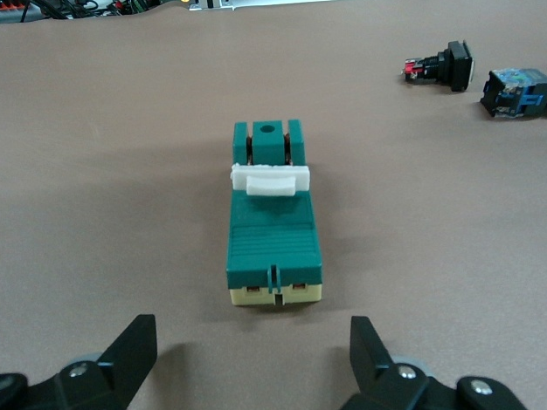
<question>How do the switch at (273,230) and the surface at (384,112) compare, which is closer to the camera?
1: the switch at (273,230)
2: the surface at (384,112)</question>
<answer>1</answer>
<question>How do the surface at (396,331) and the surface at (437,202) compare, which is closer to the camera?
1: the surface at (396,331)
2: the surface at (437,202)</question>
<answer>1</answer>
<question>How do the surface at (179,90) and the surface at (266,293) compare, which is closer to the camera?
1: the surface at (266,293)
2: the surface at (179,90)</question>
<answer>1</answer>
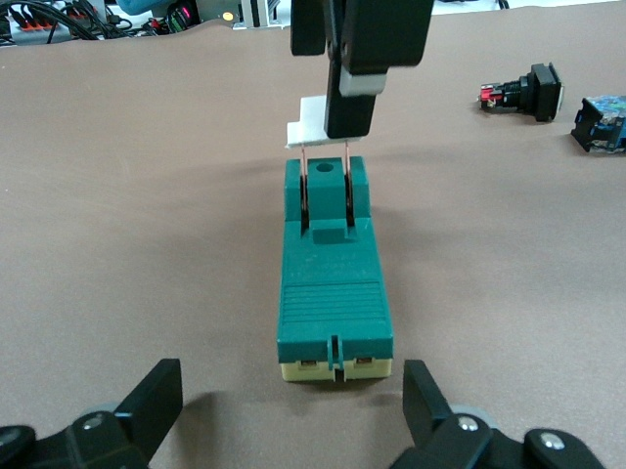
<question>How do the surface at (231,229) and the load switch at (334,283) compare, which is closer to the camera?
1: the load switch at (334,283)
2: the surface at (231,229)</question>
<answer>1</answer>
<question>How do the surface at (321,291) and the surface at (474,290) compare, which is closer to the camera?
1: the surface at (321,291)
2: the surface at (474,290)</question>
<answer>1</answer>
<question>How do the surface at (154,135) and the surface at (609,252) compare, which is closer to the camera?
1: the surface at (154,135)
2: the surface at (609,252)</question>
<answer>2</answer>
